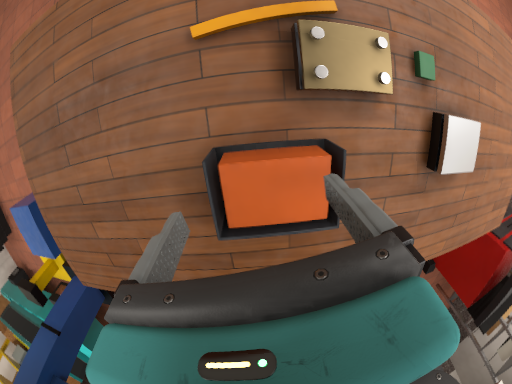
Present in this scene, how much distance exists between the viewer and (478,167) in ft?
1.185

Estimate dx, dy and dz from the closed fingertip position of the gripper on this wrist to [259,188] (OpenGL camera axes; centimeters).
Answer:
(0.7, 1.5, -13.7)

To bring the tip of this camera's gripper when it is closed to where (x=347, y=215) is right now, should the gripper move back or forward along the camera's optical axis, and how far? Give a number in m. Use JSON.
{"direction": "back", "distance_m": 0.045}

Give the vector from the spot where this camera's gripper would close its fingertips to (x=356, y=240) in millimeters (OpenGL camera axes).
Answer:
(57, -16, 52)

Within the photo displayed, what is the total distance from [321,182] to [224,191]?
0.140 meters

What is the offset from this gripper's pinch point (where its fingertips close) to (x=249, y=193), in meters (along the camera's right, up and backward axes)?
(-0.007, 0.008, -0.140)

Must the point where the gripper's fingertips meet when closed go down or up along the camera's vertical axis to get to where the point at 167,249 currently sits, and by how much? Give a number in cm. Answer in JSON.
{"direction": "down", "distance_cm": 2.6}

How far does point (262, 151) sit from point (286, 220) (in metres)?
0.113

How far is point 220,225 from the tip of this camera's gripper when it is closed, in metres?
0.185

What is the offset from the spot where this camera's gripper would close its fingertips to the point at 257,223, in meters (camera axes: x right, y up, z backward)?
(0.005, -0.038, -0.162)

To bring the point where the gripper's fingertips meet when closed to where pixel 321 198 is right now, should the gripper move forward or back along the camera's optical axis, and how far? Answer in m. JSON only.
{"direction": "forward", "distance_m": 0.147}

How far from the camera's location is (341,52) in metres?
0.235

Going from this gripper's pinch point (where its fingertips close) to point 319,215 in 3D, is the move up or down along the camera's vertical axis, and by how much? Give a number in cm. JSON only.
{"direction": "down", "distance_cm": 2.7}

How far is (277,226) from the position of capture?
0.328 metres

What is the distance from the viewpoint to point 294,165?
0.276 m

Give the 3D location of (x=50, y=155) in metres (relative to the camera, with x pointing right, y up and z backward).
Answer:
(-0.501, 0.089, -0.316)

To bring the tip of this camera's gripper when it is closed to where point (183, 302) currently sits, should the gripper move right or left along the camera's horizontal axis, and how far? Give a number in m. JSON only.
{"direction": "left", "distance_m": 0.021}

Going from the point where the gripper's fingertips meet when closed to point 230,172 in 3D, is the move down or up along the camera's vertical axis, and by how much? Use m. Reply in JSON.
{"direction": "up", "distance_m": 0.037}

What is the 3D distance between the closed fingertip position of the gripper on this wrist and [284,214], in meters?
0.164

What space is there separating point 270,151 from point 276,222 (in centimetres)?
11.0
